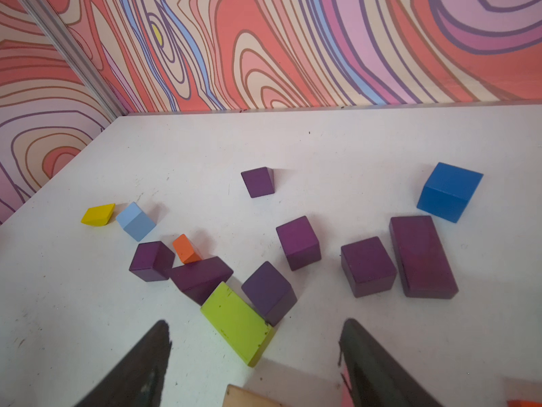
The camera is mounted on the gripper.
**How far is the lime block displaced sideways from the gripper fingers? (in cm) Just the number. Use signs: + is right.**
-1.3

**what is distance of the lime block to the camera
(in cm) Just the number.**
18.5

